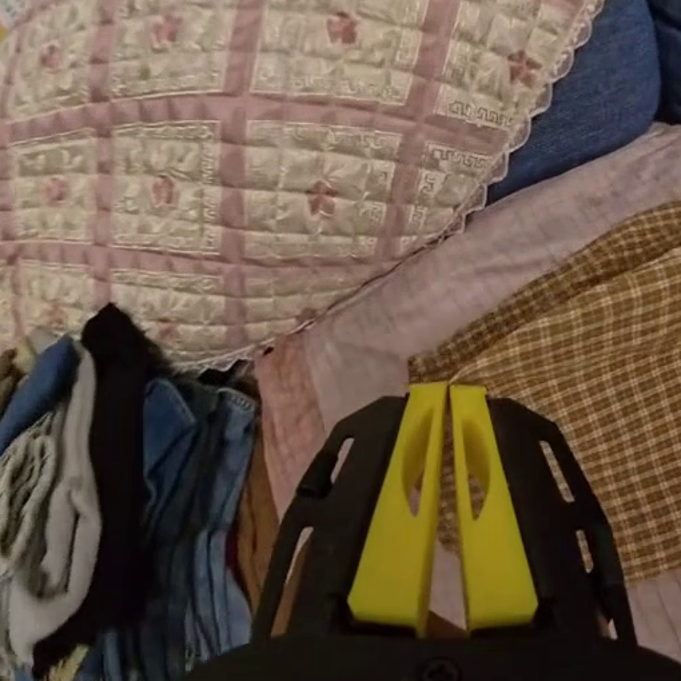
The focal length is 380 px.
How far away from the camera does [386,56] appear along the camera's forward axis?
397 mm

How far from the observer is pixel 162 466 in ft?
1.652

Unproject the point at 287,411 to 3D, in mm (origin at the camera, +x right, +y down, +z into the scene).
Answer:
(-90, 115, 629)

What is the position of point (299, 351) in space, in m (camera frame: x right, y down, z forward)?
(-0.073, 0.019, 0.682)

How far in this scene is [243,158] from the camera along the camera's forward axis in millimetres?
476

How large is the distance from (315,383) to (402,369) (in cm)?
16.0

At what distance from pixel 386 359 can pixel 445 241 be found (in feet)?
0.714

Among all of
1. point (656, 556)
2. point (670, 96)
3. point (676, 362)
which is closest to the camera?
point (656, 556)

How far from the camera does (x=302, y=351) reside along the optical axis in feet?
2.232

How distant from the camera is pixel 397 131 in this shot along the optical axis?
1.475ft

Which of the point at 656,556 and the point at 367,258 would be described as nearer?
the point at 656,556

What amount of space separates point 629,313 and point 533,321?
0.414 feet

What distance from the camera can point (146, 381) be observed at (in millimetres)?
566

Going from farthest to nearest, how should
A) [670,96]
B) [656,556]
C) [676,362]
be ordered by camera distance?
[670,96] → [676,362] → [656,556]

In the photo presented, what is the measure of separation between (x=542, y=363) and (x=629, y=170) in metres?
0.407

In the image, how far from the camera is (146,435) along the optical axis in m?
0.507

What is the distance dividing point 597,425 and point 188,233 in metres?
0.606

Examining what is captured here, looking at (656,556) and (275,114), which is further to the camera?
(275,114)

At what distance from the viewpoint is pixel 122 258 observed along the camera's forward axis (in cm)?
57.8

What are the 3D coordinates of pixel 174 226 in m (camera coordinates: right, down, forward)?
(-0.253, -0.170, 0.543)

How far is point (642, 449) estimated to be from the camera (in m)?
0.310

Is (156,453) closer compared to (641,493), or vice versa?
(641,493)

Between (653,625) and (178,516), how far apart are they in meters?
0.615
